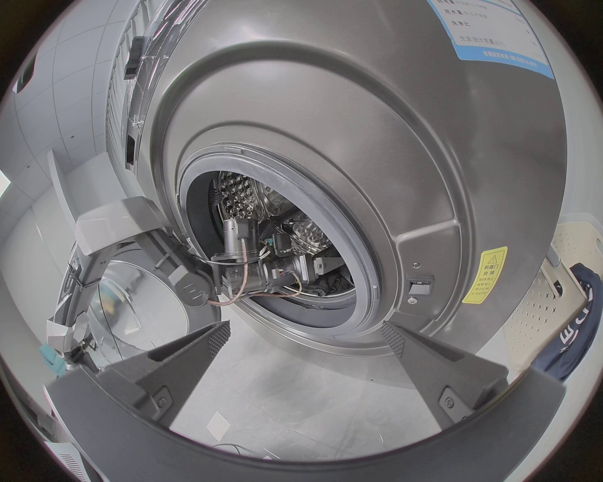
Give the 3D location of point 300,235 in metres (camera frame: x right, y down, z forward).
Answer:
(-0.006, -0.020, 0.562)

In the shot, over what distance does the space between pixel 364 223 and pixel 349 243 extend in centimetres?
1.7

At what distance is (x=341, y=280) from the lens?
0.344 m

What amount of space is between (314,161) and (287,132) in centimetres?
2.5

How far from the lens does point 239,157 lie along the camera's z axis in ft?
0.363

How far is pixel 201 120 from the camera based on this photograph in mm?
108

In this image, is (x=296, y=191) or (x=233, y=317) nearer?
(x=296, y=191)

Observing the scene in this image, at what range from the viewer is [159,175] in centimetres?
19.8

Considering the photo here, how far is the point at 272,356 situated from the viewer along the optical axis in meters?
0.547

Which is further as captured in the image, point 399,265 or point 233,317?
point 233,317

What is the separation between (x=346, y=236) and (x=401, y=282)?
62 mm

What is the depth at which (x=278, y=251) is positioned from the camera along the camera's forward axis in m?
0.265

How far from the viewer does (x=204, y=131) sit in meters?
0.116

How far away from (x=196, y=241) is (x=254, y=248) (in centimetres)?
12.5

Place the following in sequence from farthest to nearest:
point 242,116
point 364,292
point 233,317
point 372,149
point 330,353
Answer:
point 233,317
point 330,353
point 364,292
point 242,116
point 372,149

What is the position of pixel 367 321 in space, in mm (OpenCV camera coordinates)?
(74, 91, 165)

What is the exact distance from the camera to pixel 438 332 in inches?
4.69

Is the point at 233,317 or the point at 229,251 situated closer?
the point at 229,251

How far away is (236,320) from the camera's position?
30.28 inches

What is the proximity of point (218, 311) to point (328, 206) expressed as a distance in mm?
405

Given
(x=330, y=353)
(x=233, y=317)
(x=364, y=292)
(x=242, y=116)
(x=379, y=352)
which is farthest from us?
(x=233, y=317)

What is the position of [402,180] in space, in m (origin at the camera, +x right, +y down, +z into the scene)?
(0.053, -0.032, 0.075)

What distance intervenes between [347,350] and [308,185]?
293 millimetres
